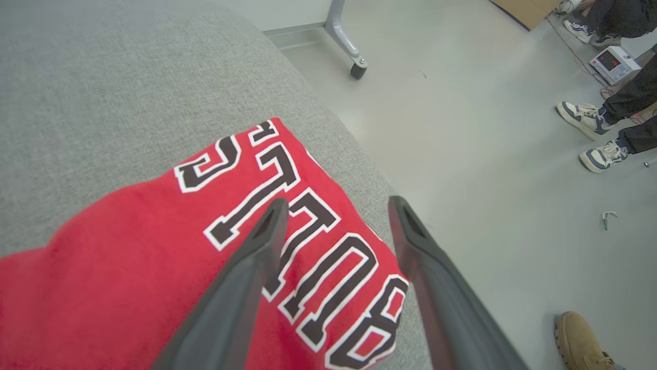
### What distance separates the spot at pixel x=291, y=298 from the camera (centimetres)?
11.4 cm

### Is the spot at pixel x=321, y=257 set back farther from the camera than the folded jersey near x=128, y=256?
yep

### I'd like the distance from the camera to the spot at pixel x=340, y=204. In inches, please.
5.7 in

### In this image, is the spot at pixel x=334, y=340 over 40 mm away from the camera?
yep

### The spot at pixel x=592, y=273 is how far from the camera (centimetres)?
74.7 cm

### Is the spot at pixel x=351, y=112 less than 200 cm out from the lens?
yep

